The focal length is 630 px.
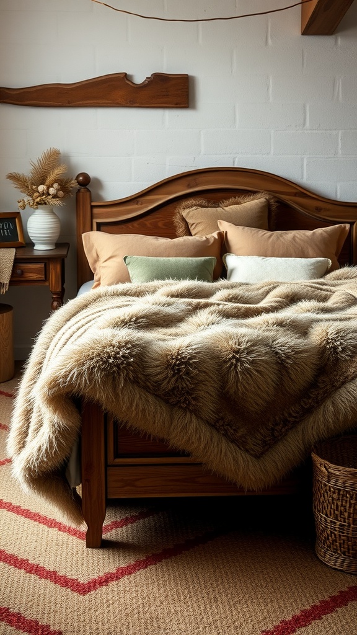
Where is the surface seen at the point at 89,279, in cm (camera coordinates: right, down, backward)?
(-50, -21, -351)

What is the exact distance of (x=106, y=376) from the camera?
1529mm

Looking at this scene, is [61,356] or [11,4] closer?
[61,356]

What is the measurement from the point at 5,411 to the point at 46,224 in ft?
3.35

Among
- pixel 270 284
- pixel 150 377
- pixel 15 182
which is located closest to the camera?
pixel 150 377

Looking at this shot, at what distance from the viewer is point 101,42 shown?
11.2 feet

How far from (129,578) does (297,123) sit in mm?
2752

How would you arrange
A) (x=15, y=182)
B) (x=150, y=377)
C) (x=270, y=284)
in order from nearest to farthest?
(x=150, y=377), (x=270, y=284), (x=15, y=182)

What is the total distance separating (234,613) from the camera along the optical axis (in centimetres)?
145

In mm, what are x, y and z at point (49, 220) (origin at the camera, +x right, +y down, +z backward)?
(-679, -510, -3299)

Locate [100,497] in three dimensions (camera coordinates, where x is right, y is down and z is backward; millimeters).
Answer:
(-212, 487, -1698)

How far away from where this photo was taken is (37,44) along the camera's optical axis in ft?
11.1

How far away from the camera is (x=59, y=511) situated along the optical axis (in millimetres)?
1712

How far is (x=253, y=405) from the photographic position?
1.65 meters

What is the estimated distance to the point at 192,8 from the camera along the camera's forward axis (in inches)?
134

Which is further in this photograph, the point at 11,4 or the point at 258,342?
the point at 11,4

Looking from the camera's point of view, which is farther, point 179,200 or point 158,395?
point 179,200

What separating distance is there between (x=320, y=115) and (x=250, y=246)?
1.02 meters

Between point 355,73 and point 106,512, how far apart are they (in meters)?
2.80

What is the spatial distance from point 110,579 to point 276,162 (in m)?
2.62

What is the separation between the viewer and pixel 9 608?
4.83 feet

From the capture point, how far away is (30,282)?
3.15 meters

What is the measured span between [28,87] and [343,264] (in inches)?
77.5
